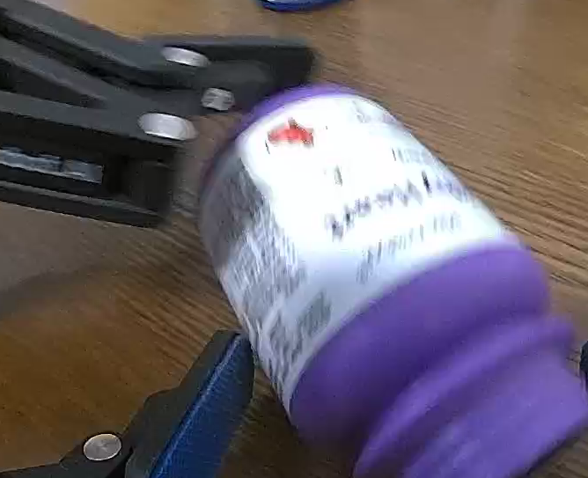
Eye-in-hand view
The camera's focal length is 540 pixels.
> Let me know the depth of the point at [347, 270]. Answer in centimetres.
9.2 centimetres.
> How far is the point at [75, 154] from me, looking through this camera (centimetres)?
8.7 centimetres.
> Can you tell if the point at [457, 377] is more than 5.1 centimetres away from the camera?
Yes.
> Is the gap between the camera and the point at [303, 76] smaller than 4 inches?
No.
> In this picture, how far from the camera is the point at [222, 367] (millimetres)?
105 millimetres.
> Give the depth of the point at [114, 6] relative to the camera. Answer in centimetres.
33.6 centimetres.
